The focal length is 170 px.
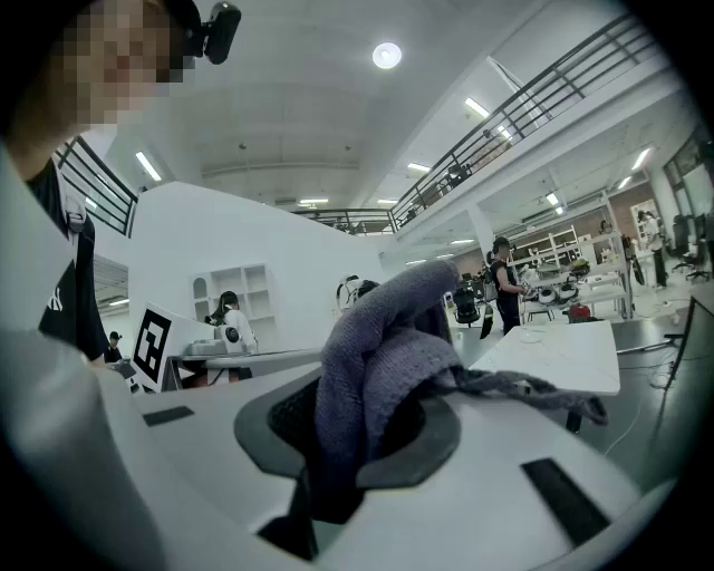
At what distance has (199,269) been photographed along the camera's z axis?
5.276ft

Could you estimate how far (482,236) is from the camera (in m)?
2.593

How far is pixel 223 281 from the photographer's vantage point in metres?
1.780

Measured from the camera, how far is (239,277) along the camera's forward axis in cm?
186.3

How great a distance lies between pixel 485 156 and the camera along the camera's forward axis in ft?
7.250

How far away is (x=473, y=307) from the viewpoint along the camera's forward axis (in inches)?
138.15

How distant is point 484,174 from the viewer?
2.151 metres
